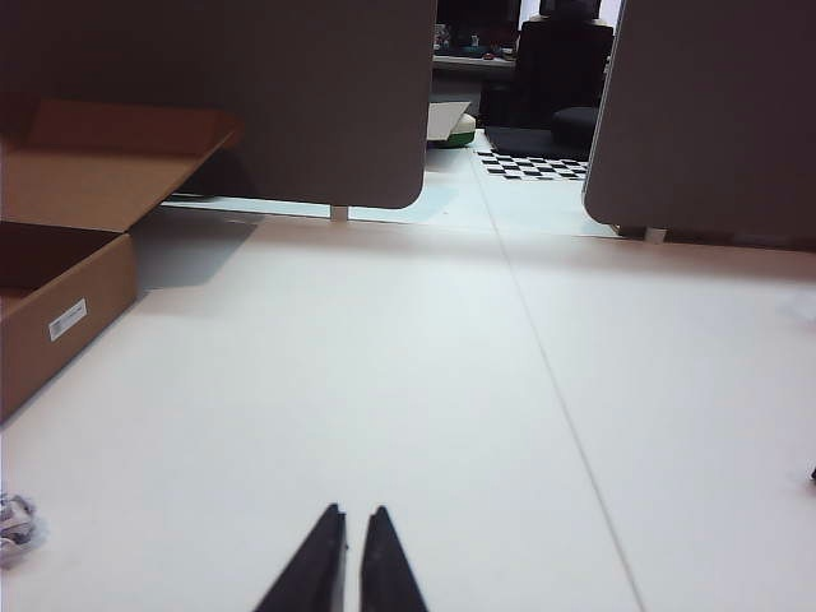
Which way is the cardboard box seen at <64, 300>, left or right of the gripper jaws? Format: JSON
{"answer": "left"}
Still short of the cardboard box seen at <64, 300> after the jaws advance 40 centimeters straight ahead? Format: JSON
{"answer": false}
